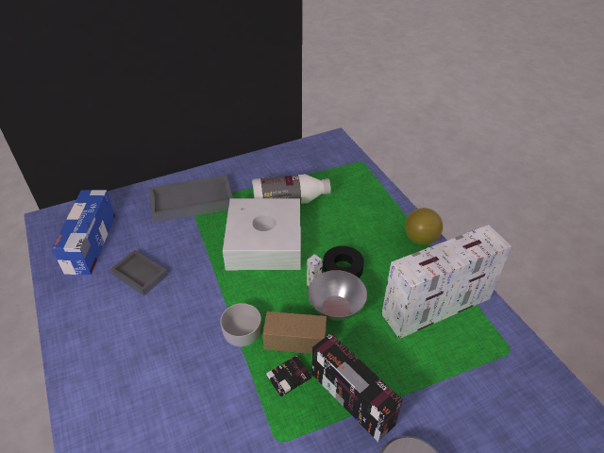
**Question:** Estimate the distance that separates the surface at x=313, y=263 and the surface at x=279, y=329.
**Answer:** 4.8 inches

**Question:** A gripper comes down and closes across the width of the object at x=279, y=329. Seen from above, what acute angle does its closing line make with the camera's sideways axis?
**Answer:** 84 deg

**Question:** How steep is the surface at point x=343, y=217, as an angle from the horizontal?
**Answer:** 0 deg

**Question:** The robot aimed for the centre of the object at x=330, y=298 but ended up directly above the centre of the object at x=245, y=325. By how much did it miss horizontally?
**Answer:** 6.1 inches

